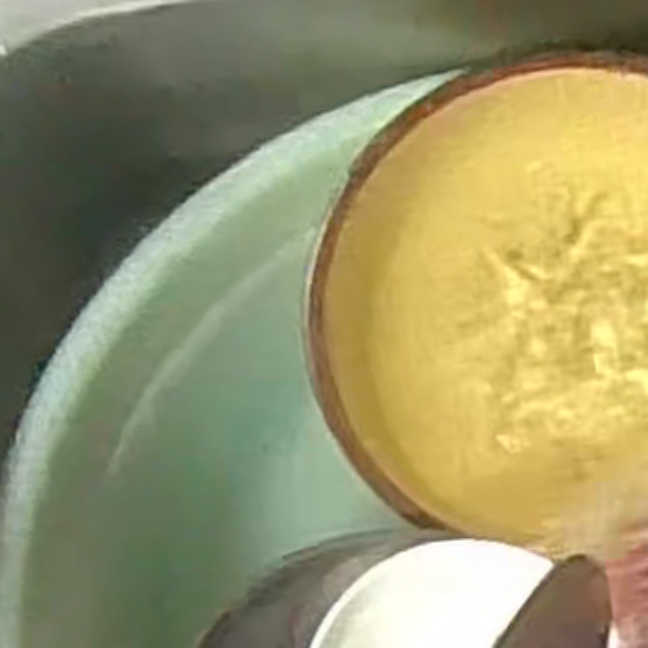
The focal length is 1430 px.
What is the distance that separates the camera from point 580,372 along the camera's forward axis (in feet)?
1.784

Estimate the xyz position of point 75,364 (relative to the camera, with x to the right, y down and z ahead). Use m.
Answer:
(-0.086, 0.014, 0.496)

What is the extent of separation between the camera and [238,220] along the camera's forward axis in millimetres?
530

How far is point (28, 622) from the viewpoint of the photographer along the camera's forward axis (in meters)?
0.479

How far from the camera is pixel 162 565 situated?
0.585m

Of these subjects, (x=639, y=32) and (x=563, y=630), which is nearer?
(x=563, y=630)

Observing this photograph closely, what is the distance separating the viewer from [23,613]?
478 mm

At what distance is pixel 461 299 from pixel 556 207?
5.0 cm

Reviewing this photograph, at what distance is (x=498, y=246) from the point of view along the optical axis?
21.22 inches

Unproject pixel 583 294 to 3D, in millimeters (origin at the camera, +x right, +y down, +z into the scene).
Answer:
(98, -11, 542)

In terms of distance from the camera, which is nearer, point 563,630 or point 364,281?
point 563,630

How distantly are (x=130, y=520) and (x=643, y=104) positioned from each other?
24.9cm

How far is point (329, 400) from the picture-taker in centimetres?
50.3

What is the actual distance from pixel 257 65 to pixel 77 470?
6.30 inches

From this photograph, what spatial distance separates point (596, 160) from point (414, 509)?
0.144 m

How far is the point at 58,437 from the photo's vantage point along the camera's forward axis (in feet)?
1.616

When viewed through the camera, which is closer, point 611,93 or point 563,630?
point 563,630

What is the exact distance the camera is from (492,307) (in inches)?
21.23

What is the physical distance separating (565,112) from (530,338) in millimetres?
85

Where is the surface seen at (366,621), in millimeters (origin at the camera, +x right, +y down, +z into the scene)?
(14, 100, 482)
